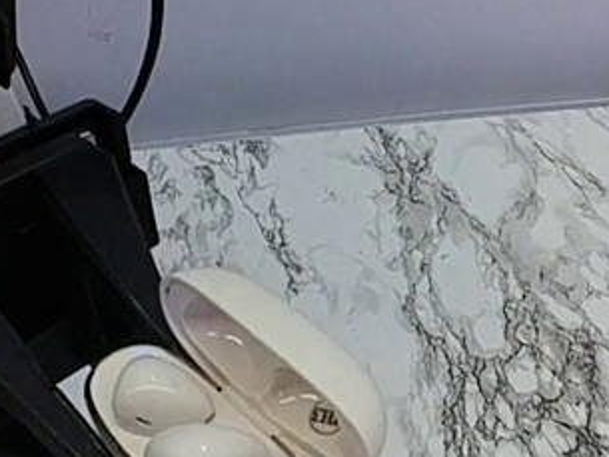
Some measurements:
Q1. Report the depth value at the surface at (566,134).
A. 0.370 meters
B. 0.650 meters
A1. B. 0.650 meters

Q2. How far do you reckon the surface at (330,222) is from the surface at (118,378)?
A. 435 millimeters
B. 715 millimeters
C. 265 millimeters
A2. A. 435 millimeters

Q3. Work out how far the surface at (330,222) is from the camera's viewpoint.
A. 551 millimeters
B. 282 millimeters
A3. A. 551 millimeters

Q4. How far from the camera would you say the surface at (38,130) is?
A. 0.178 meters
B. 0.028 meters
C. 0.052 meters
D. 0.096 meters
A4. A. 0.178 meters

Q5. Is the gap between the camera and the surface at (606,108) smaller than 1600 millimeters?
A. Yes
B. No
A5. A. Yes

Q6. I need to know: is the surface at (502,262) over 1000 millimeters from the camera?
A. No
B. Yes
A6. A. No

